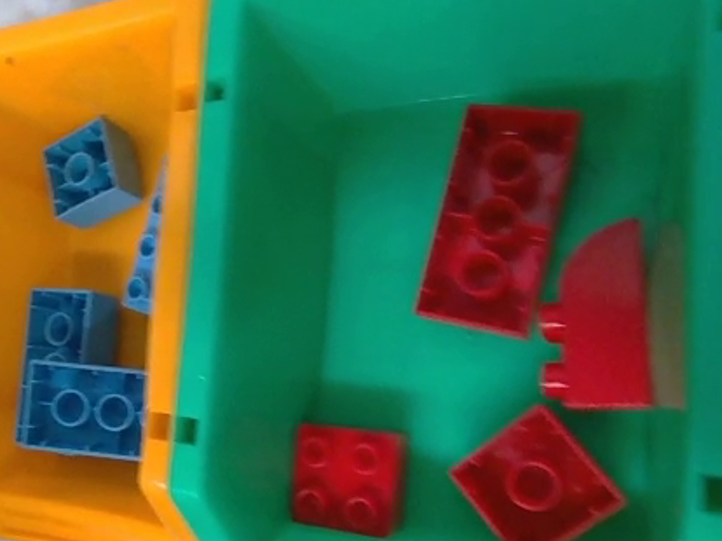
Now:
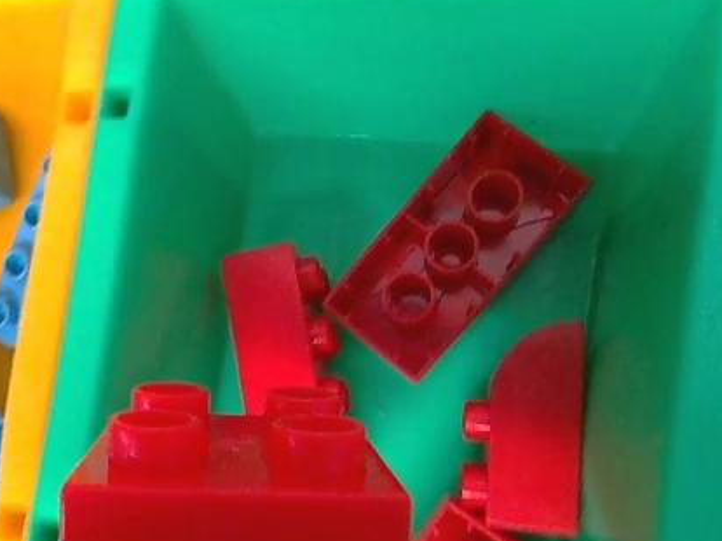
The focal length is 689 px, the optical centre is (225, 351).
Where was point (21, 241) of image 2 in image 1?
[150, 227]
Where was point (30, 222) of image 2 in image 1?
[156, 210]
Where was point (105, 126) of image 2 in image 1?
[208, 109]
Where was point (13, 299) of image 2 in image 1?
[147, 276]
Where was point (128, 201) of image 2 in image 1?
[230, 164]
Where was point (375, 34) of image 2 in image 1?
[419, 3]
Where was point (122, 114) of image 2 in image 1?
[220, 98]
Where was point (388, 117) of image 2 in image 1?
[449, 77]
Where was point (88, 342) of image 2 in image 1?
[208, 276]
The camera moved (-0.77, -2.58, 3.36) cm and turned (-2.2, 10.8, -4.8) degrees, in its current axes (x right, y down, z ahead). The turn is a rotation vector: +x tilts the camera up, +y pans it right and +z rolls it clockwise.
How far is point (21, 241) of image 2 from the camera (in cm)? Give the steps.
In image 1: (150, 227)
Lens distortion: small
Corrected for the turn = (150, 227) rotated by (2.2, -10.8, 4.8) degrees = (26, 182)
Disparity in y = 182 - 241 = -59 px
Pixels from centre = 182 - 351 = -169 px
Depth = (focal length * move down - pixels from centre * move ahead) / disparity = (689 * (-2.58) - (-169) * 3.36) / (-59) = (-1777.62 - (-567.84)) / (-59) = -1209.78 / (-59) = 20.5 cm
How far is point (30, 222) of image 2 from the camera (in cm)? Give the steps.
In image 1: (156, 210)
Lens distortion: small
Corrected for the turn = (156, 210) rotated by (2.2, -10.8, 4.8) degrees = (34, 165)
Disparity in y = 165 - 222 = -57 px
Pixels from centre = 165 - 351 = -186 px
Depth = (focal length * move down - pixels from centre * move ahead) / disparity = (689 * (-2.58) - (-186) * 3.36) / (-57) = (-1777.62 - (-624.96)) / (-57) = -1152.66 / (-57) = 20.2 cm
